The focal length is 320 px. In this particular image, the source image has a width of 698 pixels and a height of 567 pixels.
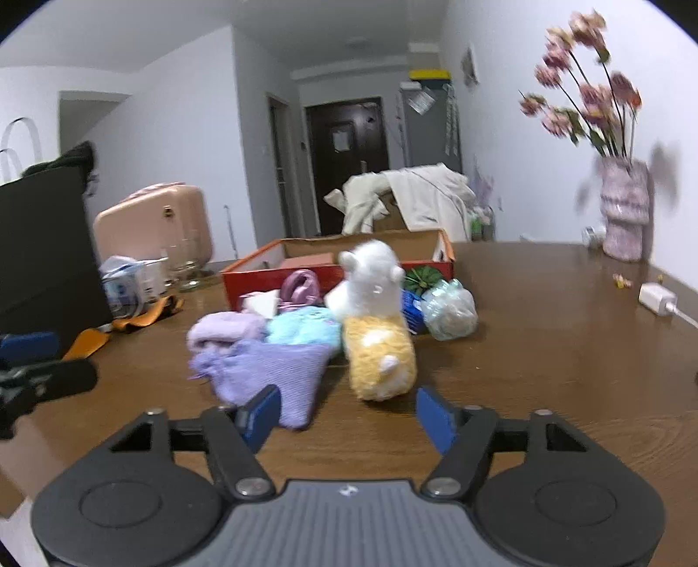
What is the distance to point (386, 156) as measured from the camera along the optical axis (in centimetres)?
437.5

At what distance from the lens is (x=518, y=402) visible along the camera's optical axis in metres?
0.24

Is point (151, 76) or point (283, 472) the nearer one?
point (283, 472)

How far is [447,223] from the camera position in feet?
3.82

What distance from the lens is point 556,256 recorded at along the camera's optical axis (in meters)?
0.60

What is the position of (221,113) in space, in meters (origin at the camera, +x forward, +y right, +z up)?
(2.391, -1.188, 1.858)

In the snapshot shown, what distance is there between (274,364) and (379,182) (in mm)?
1133

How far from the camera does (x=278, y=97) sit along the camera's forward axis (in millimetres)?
3282

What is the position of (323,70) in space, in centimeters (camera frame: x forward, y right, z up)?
(366.5, -38.8, 350.3)

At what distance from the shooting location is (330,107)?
413.4 centimetres

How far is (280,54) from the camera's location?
3.02 meters

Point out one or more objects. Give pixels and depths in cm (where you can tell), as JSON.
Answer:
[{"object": "rolled lilac towel", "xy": [222, 331], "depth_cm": 34.3}, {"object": "purple drawstring pouch", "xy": [271, 379]}, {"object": "red cardboard box", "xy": [261, 272], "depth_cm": 42.7}, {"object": "light blue cloth", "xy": [305, 329], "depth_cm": 33.5}, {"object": "crumpled plastic bag", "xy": [449, 307], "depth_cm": 33.6}]

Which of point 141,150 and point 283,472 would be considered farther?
point 141,150

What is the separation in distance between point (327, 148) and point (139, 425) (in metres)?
5.05

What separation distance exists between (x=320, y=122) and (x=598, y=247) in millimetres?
4662

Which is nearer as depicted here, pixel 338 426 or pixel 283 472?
pixel 283 472

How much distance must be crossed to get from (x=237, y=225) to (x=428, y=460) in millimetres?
3036

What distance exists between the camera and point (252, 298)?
1.252 feet
